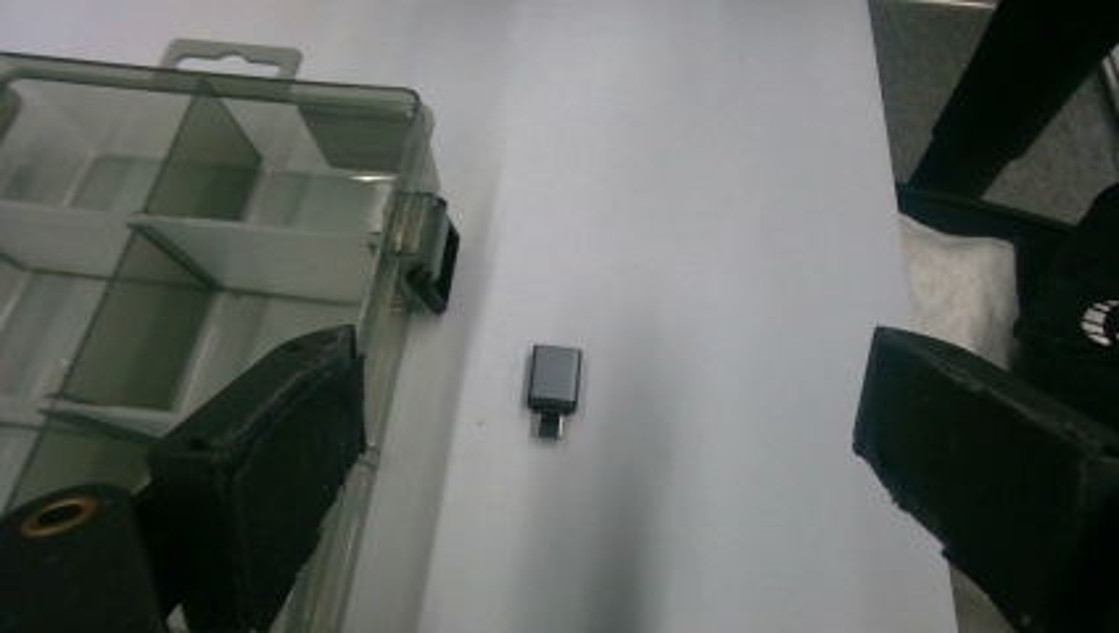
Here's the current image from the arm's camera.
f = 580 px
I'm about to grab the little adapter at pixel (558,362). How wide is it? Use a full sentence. The little adapter at pixel (558,362) has a width of 1.4cm.
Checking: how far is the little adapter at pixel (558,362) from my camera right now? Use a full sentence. Along the camera's viewing axis, the little adapter at pixel (558,362) is 16.7cm out.
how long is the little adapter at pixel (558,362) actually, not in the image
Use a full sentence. At its longest, the little adapter at pixel (558,362) measures roughly 2.7cm.
